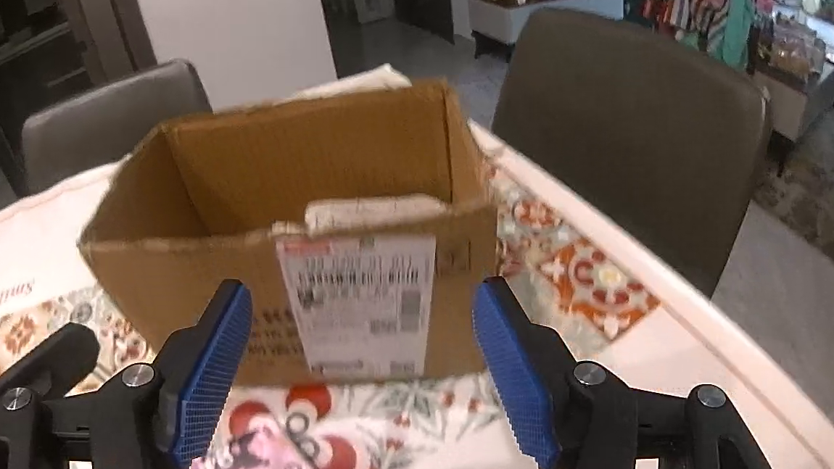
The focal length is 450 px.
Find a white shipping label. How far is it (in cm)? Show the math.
Position in the image: (360, 295)
Endpoints: (292, 309), (430, 305)
Span in the image = sqrt((430 - 292)**2 + (309 - 305)**2) = 138 px
Actual span ~ 7.2 cm
Distance from the camera = focal length * actual span / span in the image = 450 * 7.2 / 138 = 23.5 cm
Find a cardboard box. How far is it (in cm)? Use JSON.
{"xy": [191, 206], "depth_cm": 36.7}
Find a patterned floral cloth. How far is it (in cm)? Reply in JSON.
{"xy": [360, 432], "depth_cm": 25.1}
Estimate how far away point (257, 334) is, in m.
0.244
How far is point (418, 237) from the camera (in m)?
0.196
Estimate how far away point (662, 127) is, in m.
0.369
